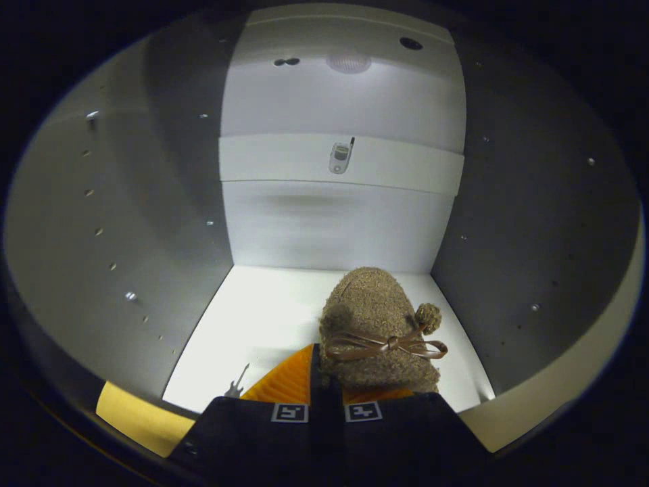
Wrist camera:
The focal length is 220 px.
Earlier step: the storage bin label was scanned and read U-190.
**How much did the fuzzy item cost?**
Can't tell from the photo.

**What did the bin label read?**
The bin label read U-190.

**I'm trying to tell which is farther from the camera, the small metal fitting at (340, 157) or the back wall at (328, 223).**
back wall

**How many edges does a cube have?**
A cube has 12 edges.

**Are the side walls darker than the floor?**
Yes, they are.

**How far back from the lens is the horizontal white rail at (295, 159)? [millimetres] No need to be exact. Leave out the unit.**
259

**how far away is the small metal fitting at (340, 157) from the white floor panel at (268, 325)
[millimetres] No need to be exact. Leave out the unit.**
246

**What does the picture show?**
A gripper with orange fingers is at a fuzzy brown item tied with a ribbon, inside a compartment with a white floor and dark side walls.

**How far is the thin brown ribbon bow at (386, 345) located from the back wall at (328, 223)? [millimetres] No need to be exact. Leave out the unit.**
223

